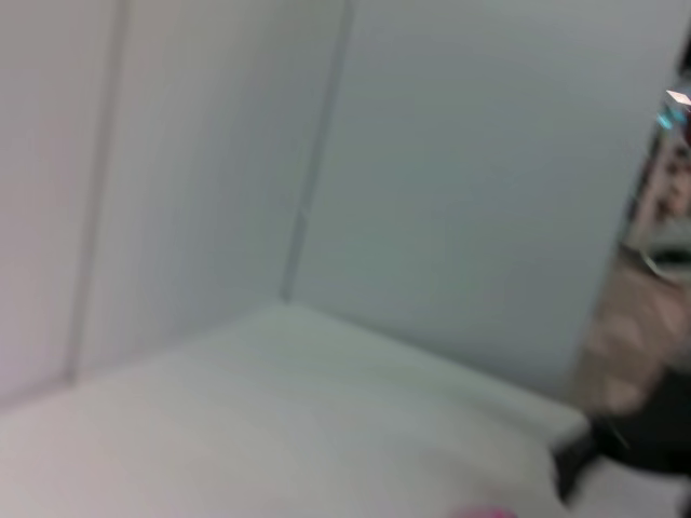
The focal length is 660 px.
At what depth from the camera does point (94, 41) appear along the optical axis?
48.0cm

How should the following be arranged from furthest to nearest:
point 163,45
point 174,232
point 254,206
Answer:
point 254,206
point 174,232
point 163,45

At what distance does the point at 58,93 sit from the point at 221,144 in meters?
0.23

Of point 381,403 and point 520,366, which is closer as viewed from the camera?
point 381,403

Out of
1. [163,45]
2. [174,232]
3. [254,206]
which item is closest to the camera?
[163,45]

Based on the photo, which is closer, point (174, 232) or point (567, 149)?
point (174, 232)

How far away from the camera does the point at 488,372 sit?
897 mm

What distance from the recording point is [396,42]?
86.0 cm

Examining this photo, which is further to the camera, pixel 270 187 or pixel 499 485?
pixel 270 187

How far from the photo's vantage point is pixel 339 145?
896 millimetres

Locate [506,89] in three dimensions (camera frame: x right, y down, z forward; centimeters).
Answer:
(21.4, -22.0, 84.2)

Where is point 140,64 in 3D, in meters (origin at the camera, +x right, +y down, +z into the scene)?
(-0.159, -0.160, 0.534)

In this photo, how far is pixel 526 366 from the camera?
2.888 ft

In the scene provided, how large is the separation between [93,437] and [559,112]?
652mm

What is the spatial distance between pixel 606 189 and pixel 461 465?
0.42 meters

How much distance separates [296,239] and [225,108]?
0.962 ft

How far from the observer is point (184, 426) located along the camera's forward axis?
552 mm

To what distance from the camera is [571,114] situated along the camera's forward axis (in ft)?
2.72

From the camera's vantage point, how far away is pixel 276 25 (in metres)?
0.71

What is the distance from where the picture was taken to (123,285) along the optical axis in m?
0.59

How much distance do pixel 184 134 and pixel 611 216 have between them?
53.6cm

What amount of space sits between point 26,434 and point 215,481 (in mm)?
143

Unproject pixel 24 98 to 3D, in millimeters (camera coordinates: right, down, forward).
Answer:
(-205, -107, 435)
